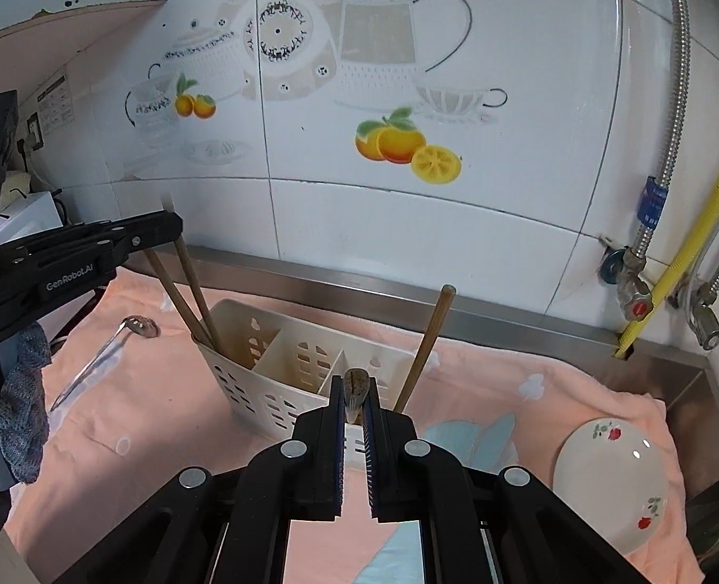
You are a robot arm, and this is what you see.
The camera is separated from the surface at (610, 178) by 22.1cm.
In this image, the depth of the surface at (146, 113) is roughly 31.0cm.
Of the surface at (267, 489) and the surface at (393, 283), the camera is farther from the surface at (393, 283).
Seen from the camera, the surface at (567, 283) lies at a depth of 30.3cm.
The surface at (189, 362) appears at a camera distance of 40.5cm.
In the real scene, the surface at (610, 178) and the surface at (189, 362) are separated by 54.7cm, point to point.
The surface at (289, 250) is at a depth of 39.2cm.
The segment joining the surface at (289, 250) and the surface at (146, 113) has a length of 27.8cm.
